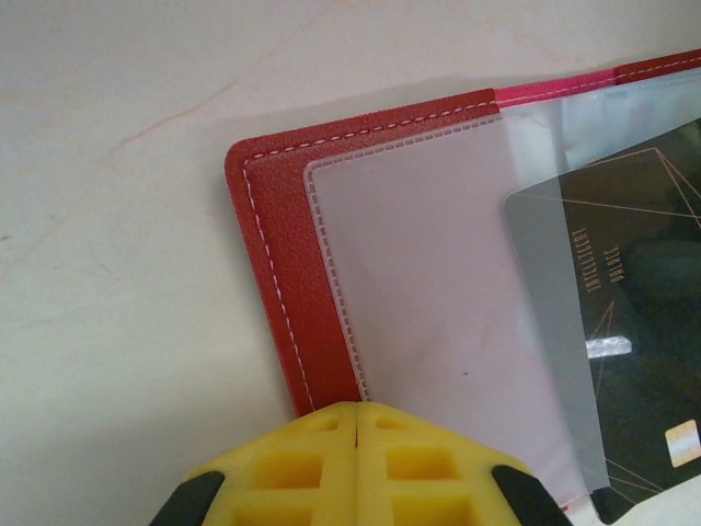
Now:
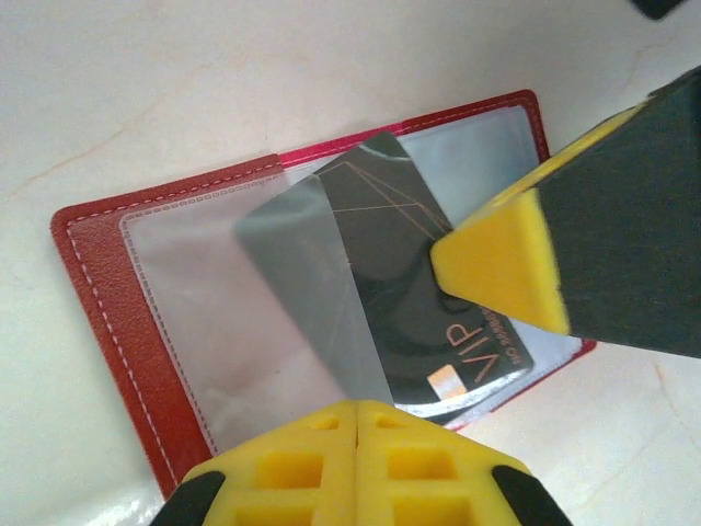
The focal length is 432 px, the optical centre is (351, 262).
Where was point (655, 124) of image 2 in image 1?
moved
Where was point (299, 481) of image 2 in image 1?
on the gripper
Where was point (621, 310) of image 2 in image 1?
out of view
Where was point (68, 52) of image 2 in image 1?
out of view
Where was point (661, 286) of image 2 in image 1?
out of view
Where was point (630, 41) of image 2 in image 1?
out of view
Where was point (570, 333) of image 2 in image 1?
moved
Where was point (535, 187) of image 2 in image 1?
out of view
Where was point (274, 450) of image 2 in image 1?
on the gripper
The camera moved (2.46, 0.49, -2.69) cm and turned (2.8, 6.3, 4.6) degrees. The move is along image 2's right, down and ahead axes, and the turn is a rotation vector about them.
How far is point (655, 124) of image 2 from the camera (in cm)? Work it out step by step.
Same point in image 1: it moved, so can't triangulate
Estimated depth: about 8.4 cm
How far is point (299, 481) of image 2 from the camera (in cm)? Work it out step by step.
Same point in image 1: it moves with the camera, so can't triangulate
Estimated depth: about 7.3 cm
